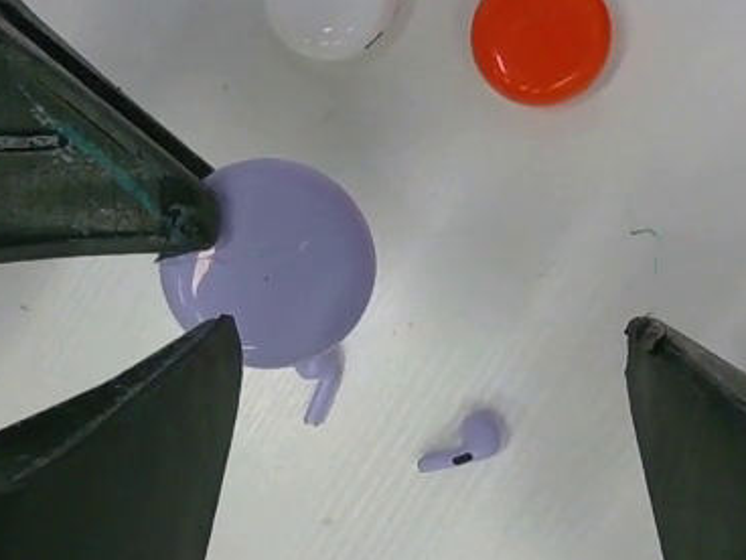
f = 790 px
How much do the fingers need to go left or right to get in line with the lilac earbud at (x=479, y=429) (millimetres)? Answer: Right by 15mm
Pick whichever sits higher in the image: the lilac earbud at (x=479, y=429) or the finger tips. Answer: The finger tips
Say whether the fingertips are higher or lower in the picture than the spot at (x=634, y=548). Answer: Higher
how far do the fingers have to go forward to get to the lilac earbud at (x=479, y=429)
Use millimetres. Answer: 45mm
